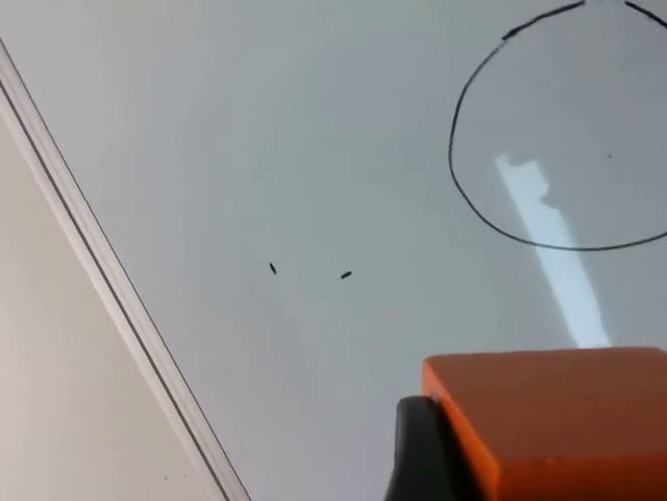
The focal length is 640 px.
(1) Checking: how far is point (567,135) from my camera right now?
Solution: 32.8 centimetres
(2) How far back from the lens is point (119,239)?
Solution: 33.1 centimetres
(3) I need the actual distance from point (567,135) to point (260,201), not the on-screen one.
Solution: 16.1 centimetres
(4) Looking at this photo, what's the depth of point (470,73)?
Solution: 32.9 centimetres
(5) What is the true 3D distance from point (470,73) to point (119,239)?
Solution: 19.9 centimetres
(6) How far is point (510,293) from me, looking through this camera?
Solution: 32.9 centimetres
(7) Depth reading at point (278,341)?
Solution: 33.0 centimetres
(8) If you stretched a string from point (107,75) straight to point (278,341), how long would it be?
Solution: 16.3 centimetres
